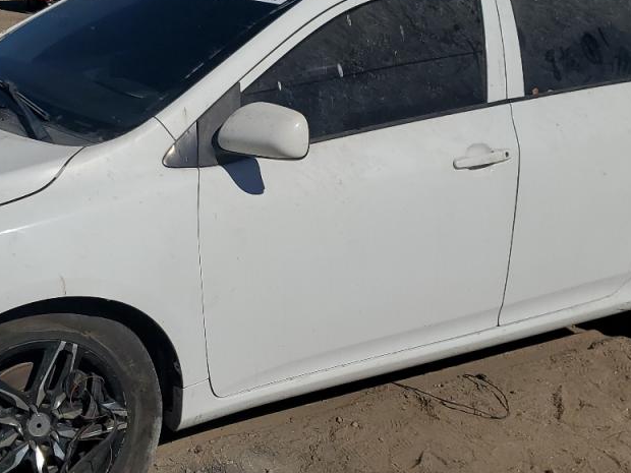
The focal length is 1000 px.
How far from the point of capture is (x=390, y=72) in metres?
3.48

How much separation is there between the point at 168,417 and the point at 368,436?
2.75ft

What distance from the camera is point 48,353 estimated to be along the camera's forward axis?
2871 mm

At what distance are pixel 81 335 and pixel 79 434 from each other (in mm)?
315

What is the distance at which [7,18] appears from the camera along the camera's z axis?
50.7ft

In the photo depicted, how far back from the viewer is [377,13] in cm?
349

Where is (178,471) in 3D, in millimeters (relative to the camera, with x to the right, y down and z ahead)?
(-470, 799, 3467)

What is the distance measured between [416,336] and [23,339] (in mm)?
1463

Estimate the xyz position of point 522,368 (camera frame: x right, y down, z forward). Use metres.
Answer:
(0.87, 0.56, 4.42)

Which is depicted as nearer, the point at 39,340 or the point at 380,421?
the point at 39,340

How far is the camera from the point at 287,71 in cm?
323

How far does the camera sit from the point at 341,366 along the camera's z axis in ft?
11.5

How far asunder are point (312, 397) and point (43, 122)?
1570 mm

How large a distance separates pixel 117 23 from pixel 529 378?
2.23 metres

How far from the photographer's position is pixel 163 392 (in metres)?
3.26

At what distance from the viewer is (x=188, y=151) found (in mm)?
3014

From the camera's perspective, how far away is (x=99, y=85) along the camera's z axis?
11.0 feet

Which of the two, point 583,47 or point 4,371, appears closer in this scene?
point 4,371

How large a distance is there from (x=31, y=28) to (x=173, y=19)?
0.82 m

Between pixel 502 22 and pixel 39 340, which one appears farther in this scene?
pixel 502 22

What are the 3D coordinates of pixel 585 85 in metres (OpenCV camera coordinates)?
(1.03, -0.58, 3.92)
